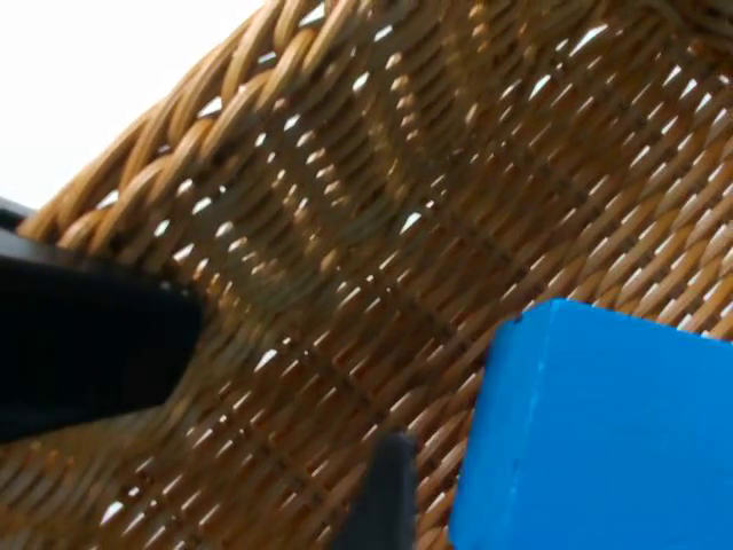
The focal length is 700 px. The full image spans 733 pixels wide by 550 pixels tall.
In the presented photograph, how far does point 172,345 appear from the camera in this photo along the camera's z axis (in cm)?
11.8

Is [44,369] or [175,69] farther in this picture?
[175,69]

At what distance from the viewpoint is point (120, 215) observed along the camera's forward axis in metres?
0.119

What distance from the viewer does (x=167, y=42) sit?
1.088 feet

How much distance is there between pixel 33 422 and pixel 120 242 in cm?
3.5

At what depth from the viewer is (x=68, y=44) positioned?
0.335 meters

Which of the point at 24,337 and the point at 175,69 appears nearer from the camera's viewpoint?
the point at 24,337

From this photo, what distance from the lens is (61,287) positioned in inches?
3.94

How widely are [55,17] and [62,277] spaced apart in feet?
0.956

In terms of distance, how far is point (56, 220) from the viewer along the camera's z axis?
0.117 meters

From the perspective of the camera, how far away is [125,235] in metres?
0.123

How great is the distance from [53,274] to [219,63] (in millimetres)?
51

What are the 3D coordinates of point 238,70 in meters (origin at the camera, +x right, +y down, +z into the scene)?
(-0.023, -0.041, 0.127)

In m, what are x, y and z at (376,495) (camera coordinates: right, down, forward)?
(0.001, 0.027, 0.094)

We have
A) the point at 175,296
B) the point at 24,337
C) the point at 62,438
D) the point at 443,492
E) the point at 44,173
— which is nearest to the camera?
the point at 24,337

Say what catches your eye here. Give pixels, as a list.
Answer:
- basket (345, 229)
- blue cube (596, 430)

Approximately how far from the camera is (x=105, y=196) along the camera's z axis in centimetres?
12.2

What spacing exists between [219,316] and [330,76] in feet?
0.192
